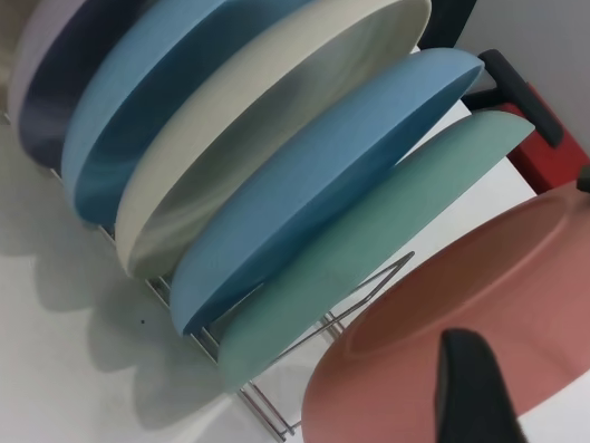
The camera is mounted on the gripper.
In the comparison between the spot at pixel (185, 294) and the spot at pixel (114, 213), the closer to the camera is the spot at pixel (185, 294).
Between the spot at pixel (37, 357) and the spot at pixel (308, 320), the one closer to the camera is the spot at pixel (308, 320).
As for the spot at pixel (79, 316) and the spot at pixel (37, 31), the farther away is the spot at pixel (79, 316).
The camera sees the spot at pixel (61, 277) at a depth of 36.9 cm.
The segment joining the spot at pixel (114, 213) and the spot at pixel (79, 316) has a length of 5.8 cm.
